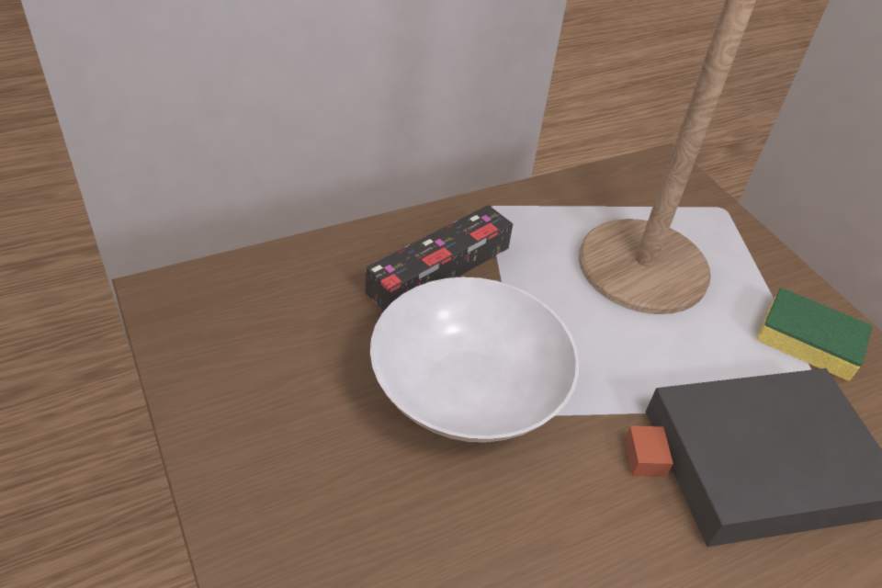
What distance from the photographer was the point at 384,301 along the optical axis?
78.9cm

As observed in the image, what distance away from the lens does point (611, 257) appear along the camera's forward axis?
86.5 centimetres

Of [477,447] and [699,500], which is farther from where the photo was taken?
[477,447]

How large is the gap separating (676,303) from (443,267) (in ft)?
0.813

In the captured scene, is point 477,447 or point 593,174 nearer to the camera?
point 477,447

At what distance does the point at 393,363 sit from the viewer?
725 mm

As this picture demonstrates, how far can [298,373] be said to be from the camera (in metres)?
0.737

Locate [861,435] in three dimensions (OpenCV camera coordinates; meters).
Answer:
(0.370, 0.124, 0.690)

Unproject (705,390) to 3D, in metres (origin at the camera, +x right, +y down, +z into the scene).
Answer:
(0.240, 0.087, 0.712)

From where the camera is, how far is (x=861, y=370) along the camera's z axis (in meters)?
0.797

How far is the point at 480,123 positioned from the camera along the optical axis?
1.304 meters

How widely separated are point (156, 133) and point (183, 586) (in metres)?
0.702

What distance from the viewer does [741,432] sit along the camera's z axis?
68.2 cm

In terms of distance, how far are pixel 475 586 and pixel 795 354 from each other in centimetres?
41.8

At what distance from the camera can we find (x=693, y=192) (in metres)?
0.986

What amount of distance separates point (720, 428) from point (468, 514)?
0.765 ft

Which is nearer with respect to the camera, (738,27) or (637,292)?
(738,27)
